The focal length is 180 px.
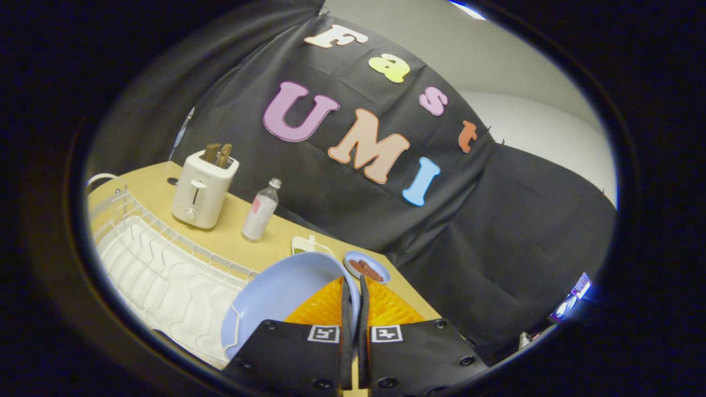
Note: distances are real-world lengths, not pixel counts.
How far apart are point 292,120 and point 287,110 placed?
0.233 feet

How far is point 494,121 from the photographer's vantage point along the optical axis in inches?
54.17

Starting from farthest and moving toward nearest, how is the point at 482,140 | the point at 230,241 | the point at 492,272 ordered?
the point at 482,140 > the point at 492,272 > the point at 230,241

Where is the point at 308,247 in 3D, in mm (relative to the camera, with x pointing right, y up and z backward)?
(-158, -160, -568)

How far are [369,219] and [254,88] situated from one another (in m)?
1.00

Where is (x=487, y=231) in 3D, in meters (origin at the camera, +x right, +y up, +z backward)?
(0.893, -0.204, -0.978)

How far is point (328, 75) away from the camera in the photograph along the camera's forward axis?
671 millimetres

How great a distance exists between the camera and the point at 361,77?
723 millimetres

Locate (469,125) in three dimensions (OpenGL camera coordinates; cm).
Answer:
(88.5, 72.0, -107.0)

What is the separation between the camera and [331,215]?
34.61 inches

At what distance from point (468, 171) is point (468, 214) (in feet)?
1.19

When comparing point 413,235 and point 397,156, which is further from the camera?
point 413,235

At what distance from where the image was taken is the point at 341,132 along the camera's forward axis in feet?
2.57

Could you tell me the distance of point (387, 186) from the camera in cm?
94.0

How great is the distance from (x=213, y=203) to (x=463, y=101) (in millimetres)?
1650

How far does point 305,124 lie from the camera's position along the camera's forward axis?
72.3cm

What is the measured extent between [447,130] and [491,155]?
641 mm

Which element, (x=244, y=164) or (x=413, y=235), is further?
(x=413, y=235)

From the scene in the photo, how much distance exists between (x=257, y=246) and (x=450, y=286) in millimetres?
1132

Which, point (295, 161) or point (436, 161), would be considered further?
point (436, 161)

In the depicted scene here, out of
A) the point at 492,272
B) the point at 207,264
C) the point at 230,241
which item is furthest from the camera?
the point at 492,272

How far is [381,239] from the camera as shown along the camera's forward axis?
0.97m

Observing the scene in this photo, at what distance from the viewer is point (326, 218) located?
87.6 centimetres
